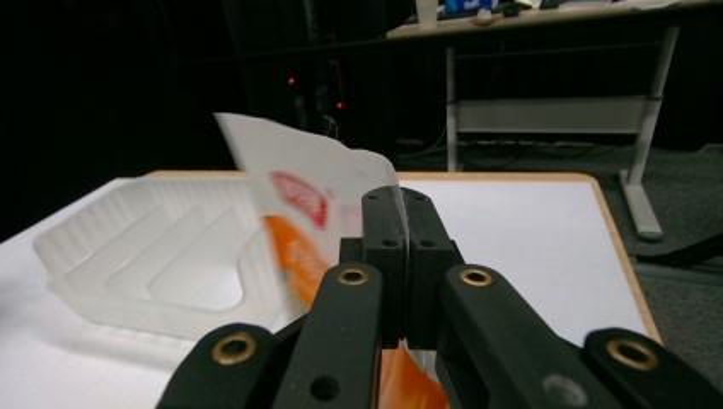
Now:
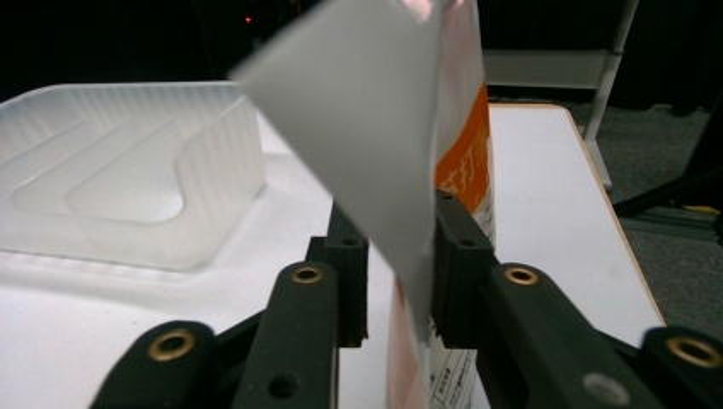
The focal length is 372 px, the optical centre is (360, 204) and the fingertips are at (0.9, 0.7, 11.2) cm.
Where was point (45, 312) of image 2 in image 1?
[126, 383]
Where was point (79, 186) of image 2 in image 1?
[159, 274]
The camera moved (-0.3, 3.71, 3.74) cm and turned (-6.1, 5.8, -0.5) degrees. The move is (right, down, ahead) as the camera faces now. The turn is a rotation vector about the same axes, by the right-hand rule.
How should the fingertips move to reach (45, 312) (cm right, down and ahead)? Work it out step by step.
Match in image 1: (126, 383)
Lens distortion: small
With the camera's turn undone = (126, 383) rotated by (6.1, -5.8, 0.5) degrees = (81, 345)
Disparity in x = 81 − 45 = 36 px
Pixels from centre = 81 − 360 = -279 px
Depth = (focal length × move right − pixels from centre × move ahead) / disparity = (372 × (-0.3) − (-279) × 3.74) / 36 = (-111.6 − (-1043.46)) / 36 = 931.86 / 36 = 25.9 cm
Right of the camera ≈ -22.2 cm
Down from the camera ≈ 7.6 cm
From the fingertips = (right, down, depth) − fingertips = (-22.2, 7.6, 25.9) − (0.9, 0.7, 11.2) = (-23.1, 6.9, 14.7) cm
Would closing now pinch that exact spot? no
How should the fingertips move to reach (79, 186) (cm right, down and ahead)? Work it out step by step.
Match in image 1: (159, 274)
Lens distortion: small
With the camera's turn undone = (159, 274) rotated by (6.1, -5.8, 0.5) degrees = (110, 235)
Disparity in y = 235 − 186 = 49 px
Pixels from centre = 235 − 204 = 31 px
Depth = (focal length × move down − pixels from centre × move ahead) / disparity = (372 × 3.71 − 31 × 3.74) / 49 = (1380.12 − 115.94) / 49 = 1264.18 / 49 = 25.8 cm
Right of the camera ≈ -19.8 cm
Down from the camera ≈ -1.2 cm
From the fingertips = (right, down, depth) − fingertips = (-19.8, -1.2, 25.8) − (0.9, 0.7, 11.2) = (-20.7, -1.9, 14.6) cm
Would closing now pinch that exact spot? no
